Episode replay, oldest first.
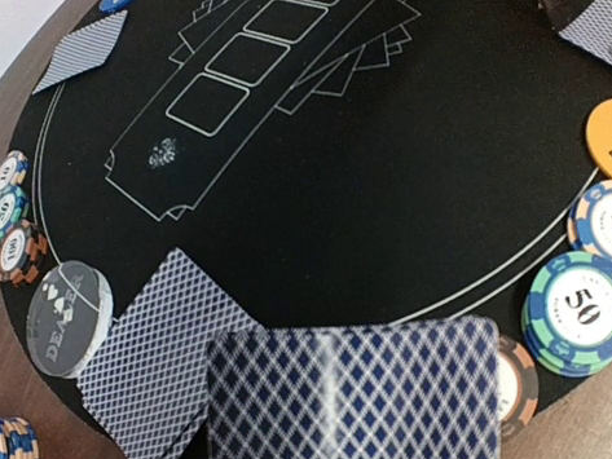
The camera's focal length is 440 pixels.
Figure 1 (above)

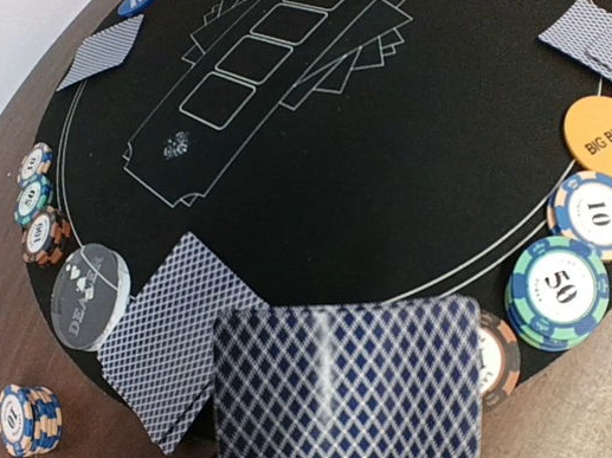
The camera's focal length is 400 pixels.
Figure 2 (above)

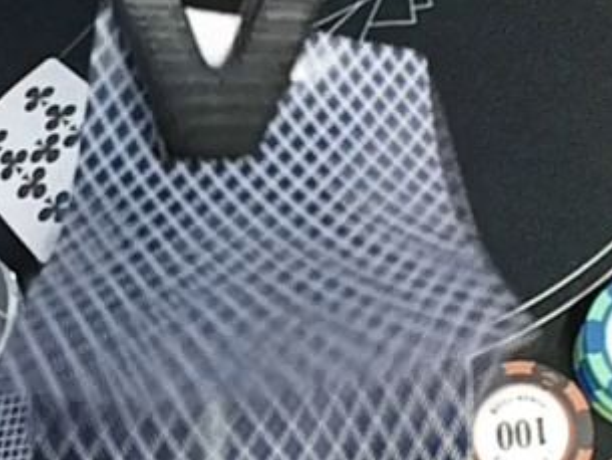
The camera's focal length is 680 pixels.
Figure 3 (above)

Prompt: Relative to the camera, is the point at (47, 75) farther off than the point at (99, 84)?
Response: Yes

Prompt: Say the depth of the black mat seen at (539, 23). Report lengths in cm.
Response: Somewhere near 23.8 centimetres.

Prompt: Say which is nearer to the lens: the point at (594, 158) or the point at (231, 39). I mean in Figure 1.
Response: Pretty sure it's the point at (594, 158).

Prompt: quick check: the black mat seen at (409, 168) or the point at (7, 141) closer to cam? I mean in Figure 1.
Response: The black mat seen at (409, 168), I think.

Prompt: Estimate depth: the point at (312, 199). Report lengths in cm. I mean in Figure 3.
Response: Estimated at 10.4 centimetres.

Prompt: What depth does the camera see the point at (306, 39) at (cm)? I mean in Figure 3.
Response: 10.6 centimetres.

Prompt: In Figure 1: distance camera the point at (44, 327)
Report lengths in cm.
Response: Maybe 19.8 centimetres.

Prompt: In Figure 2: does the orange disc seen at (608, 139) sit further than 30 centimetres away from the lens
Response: No

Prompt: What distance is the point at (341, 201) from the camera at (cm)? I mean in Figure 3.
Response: Looks like 10.4 centimetres.

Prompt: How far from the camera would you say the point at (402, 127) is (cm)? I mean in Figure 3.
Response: Somewhere near 11.3 centimetres.

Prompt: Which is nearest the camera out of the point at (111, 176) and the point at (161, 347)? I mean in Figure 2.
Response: It looks like the point at (161, 347) is nearer.

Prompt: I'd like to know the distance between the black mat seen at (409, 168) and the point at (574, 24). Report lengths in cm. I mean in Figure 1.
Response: Around 12.7 centimetres, point to point.

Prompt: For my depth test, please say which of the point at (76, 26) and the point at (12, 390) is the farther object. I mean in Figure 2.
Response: My answer is the point at (76, 26).

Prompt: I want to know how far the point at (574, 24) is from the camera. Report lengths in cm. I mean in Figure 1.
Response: It's about 18.0 centimetres away.

